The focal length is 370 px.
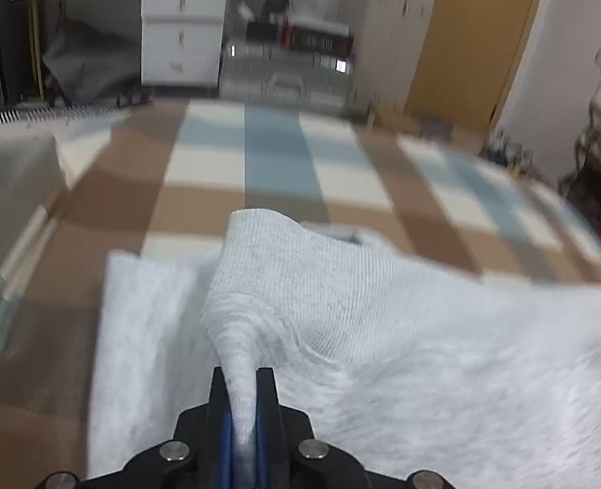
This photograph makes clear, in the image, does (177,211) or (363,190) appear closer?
(177,211)

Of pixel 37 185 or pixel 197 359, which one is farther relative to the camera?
pixel 37 185

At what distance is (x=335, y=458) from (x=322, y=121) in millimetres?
417

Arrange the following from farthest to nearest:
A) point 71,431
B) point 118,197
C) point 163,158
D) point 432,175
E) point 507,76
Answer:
point 507,76
point 432,175
point 163,158
point 118,197
point 71,431

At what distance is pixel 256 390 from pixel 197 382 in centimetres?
3.2

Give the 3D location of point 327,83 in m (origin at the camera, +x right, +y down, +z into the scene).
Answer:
(0.117, -0.601, 1.281)

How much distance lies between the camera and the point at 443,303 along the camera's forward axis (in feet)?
0.572

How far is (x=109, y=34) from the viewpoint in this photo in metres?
1.444

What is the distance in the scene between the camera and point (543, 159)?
5.876ft

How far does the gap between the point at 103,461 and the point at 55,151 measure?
210mm

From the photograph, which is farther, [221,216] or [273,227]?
[221,216]

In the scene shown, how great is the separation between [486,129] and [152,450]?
2.643m

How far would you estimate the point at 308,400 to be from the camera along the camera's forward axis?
130 mm

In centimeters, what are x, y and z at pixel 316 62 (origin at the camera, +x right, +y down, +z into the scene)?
(8.0, -66.1, 122.0)

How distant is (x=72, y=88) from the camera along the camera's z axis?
52.31 inches

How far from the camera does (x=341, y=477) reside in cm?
6.4

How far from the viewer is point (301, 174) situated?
321 mm

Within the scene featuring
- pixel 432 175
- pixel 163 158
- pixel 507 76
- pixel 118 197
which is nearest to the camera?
pixel 118 197

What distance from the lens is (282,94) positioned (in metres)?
1.279

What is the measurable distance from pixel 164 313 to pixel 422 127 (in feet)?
6.701

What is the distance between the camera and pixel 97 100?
1403 mm

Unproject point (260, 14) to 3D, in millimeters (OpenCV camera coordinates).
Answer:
(-145, -1122, 1522)

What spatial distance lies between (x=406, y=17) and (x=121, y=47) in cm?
127.2
